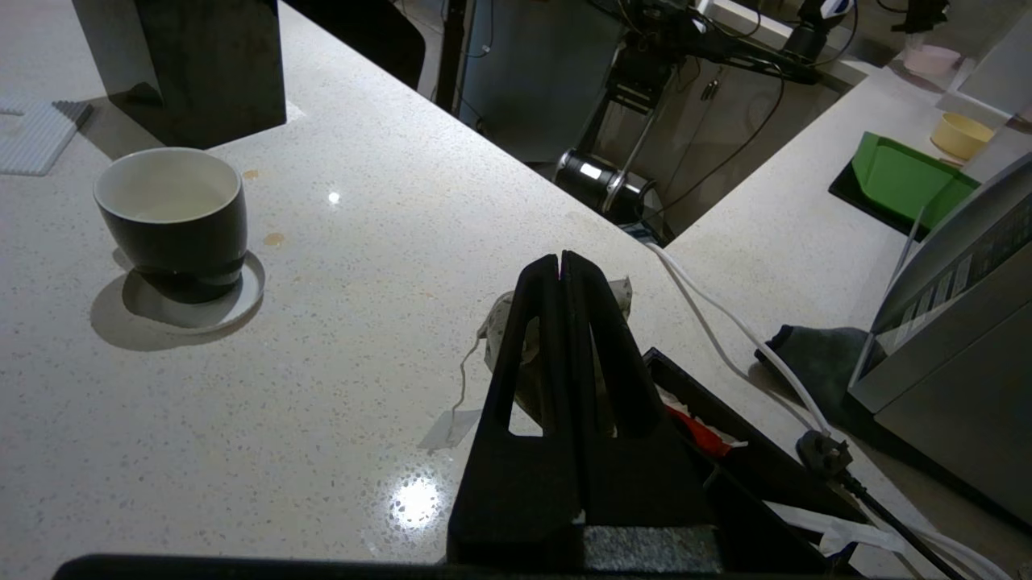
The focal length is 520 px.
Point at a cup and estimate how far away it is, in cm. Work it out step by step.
Pixel: (166, 190)
Endpoints: (162, 148), (185, 302)
Size in the image = √((185 − 162)² + (302 − 148)²) = 156 px
Physical size ≈ 11.8 cm
Distance = focal length × physical size ÷ size in the image = 520 × 11.8 ÷ 156 = 39.3 cm
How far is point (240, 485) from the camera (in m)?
0.332
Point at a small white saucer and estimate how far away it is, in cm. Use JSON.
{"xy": [184, 319], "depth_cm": 40.5}
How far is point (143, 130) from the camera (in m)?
0.552
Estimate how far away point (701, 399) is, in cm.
34.8
